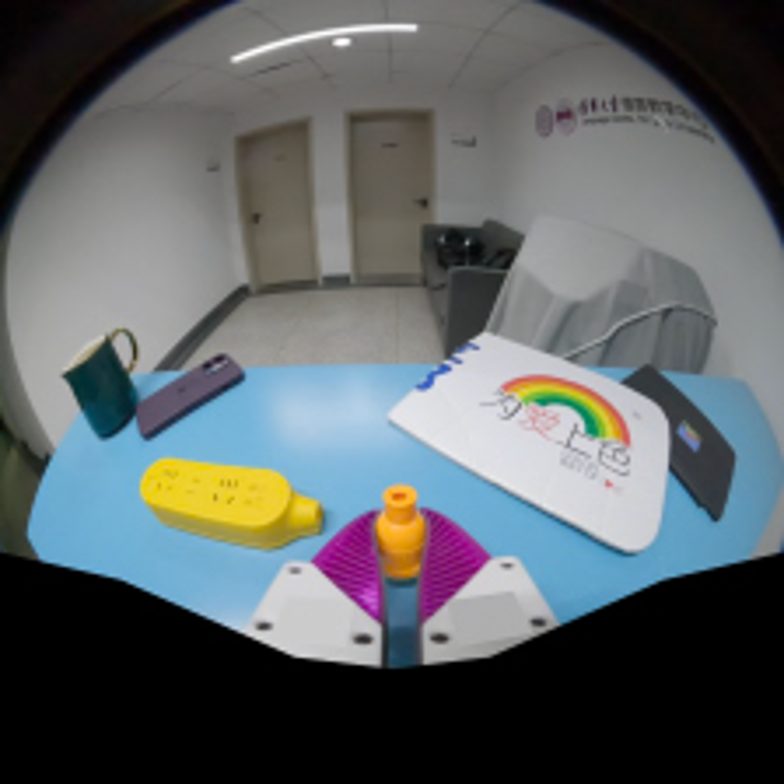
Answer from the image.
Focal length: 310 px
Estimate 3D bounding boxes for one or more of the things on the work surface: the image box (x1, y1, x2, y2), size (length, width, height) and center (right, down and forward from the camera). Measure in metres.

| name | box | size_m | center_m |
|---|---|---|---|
| yellow power strip | [140, 458, 322, 550] | [0.166, 0.054, 0.034] | [-0.132, 0.089, 0.199] |

